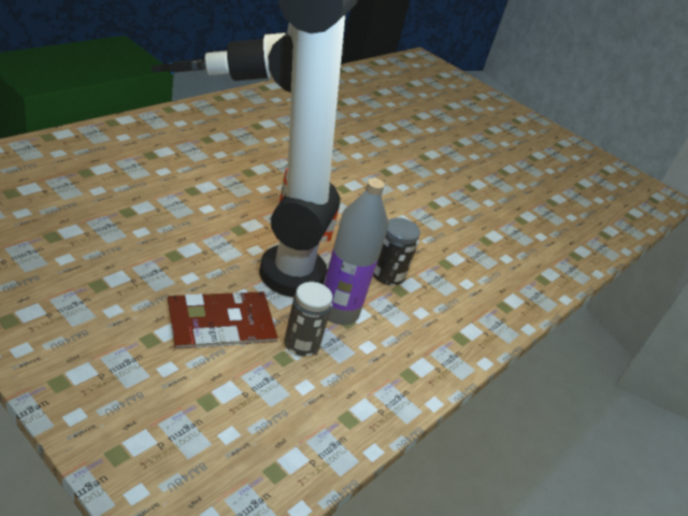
camera to the book near <220, 319> distance pls
In m, please. Reply in plain English. -> Around 1.29 meters.
I want to know how far the jar near <307, 319> is from the camera. In m, please. Reply in plain English. -> The depth is 1.21 meters.
Of pixel <329, 84> and pixel <415, 173>, which lies nearer to the camera? Reply in plain English. -> Pixel <329, 84> is nearer.
